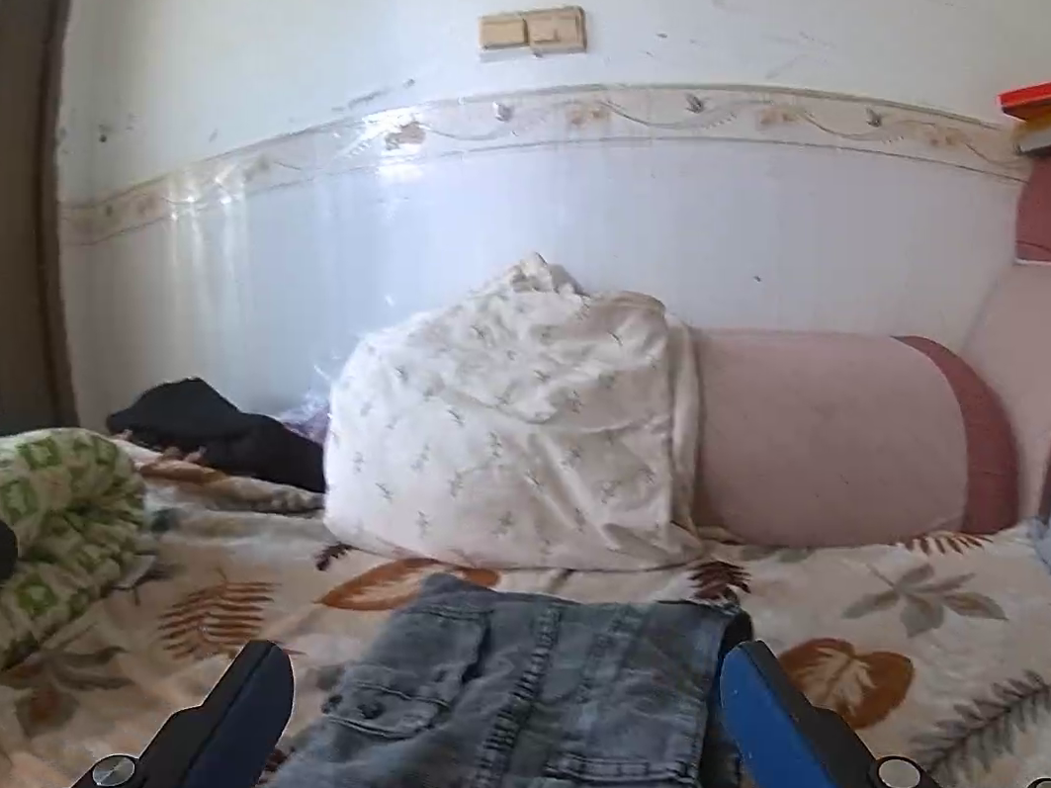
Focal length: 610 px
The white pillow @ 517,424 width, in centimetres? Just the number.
40.2
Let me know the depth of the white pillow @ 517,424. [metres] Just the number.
0.580
